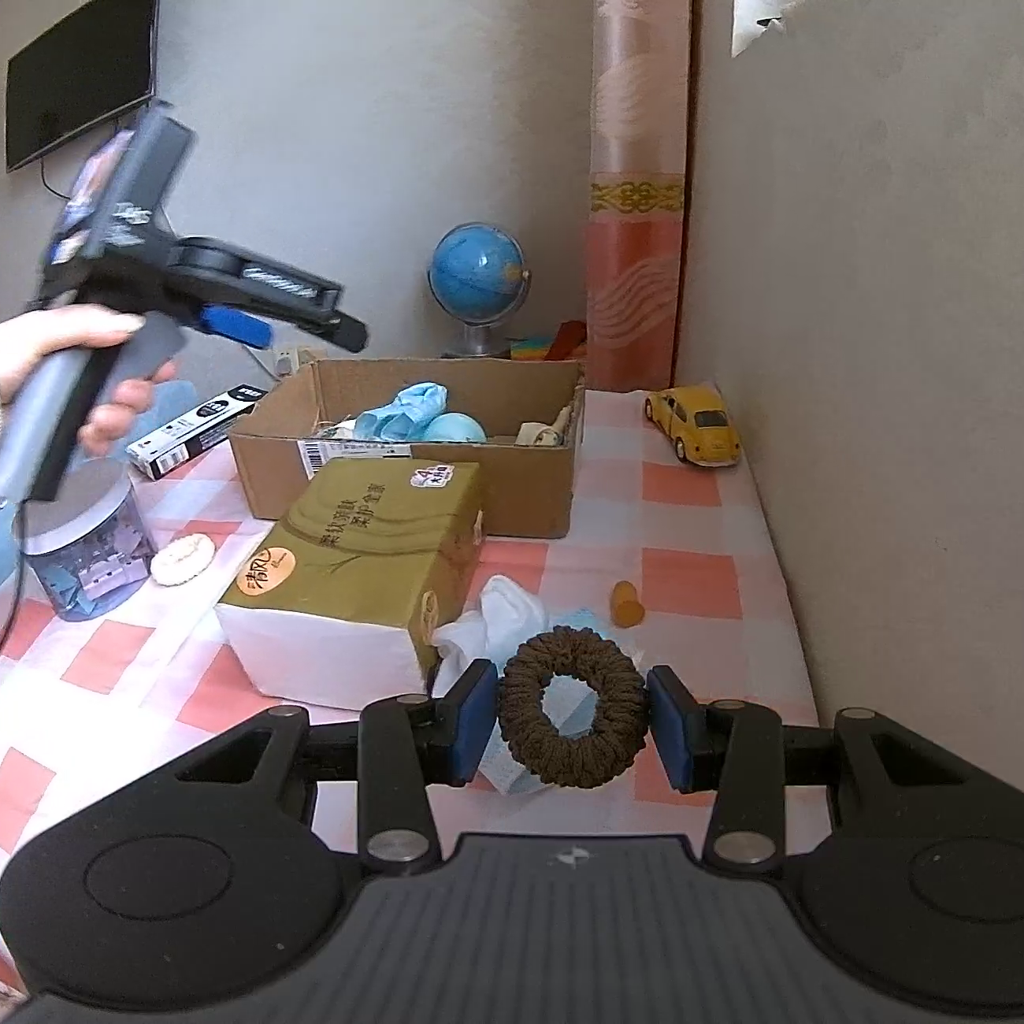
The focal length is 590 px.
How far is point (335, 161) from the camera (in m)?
1.081
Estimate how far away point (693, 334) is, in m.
0.780
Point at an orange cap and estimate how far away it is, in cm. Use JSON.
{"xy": [625, 604], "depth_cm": 29.6}
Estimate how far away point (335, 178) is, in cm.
110.5
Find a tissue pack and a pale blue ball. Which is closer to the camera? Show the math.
Tissue pack: pixel (355, 566), depth ≈ 24.0 cm
Pale blue ball: pixel (454, 425), depth ≈ 39.0 cm
Depths: 24.0 < 39.0
Closer to the camera: tissue pack
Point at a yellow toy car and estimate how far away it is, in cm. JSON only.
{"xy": [697, 425], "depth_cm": 43.3}
